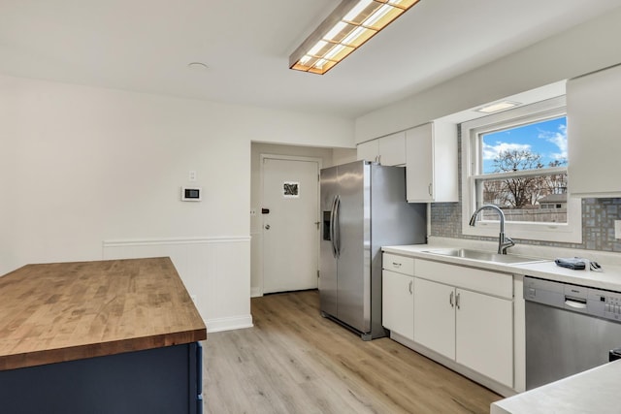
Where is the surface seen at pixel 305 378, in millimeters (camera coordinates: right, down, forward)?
(-38, 1231, 2535)

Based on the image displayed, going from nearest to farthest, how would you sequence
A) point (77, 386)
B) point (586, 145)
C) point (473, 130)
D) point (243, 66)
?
point (77, 386)
point (586, 145)
point (243, 66)
point (473, 130)

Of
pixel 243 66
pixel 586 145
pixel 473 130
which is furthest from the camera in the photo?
pixel 473 130

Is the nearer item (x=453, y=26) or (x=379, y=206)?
(x=453, y=26)

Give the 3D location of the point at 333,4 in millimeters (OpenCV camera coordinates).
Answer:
(121, -1076, 1877)

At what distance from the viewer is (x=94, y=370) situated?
1.04 meters

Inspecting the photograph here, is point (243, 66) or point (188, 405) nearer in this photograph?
point (188, 405)

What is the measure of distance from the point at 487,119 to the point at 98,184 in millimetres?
3482

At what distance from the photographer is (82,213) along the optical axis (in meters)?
3.14

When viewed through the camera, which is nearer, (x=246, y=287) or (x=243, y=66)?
(x=243, y=66)

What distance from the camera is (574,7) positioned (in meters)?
1.90

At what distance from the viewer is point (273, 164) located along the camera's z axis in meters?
4.95

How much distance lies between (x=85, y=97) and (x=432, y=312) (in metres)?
3.48

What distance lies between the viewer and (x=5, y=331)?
104 cm

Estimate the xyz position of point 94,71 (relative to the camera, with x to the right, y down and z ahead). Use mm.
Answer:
(-1723, -1084, 2822)

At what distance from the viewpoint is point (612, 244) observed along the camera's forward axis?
2184mm

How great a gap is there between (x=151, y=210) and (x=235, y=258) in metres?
0.95

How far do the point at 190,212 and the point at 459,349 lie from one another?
2.66m

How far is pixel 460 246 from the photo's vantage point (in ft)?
10.6

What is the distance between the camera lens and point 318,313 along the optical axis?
4.08 meters

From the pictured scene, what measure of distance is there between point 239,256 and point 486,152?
2.60m

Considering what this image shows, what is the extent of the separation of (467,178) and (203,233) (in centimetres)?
260

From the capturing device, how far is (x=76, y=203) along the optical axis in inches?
123
